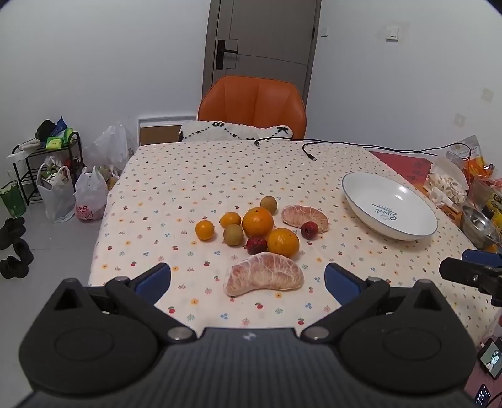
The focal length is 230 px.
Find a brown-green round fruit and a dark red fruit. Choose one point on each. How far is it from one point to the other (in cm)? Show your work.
Brown-green round fruit: at (232, 234), depth ≈ 28.5 cm
Dark red fruit: at (255, 245), depth ≈ 27.4 cm
Offset across the image ≈ 3.0 cm
Depth offset = 28.5 − 27.4 = 1.1 cm
Distance = √(offset across the image² + depth offset²) = √(3.0² + 1.1²) = 3.2 cm
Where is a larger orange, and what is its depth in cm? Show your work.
Position in the image: (259, 220)
Edges: (242, 223), (273, 220)
Size in the image = √((273 − 242)² + (223 − 220)²) = 31 px
Actual size ≈ 4.0 cm
Distance from the camera = focal length × actual size ÷ size in the image = 230 × 4.0 ÷ 31 = 29.7 cm
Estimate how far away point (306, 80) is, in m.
1.700
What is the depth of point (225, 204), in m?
0.365
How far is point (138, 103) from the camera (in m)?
1.448
